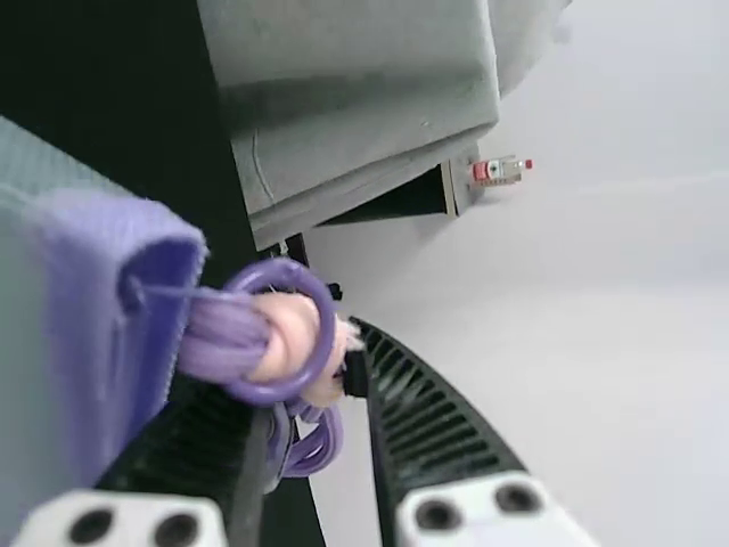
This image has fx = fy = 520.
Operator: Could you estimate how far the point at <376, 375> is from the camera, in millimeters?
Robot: The camera is 113 millimeters from the point at <376, 375>.
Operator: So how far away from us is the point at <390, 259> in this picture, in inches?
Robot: Around 70.4 inches.
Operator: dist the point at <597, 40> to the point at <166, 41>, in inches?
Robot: Best guess: 60.8 inches.
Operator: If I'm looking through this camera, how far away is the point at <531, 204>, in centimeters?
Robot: 167.5 centimeters, roughly.
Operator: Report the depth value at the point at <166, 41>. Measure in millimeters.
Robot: About 435 millimeters.
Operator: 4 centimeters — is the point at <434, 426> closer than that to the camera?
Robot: No
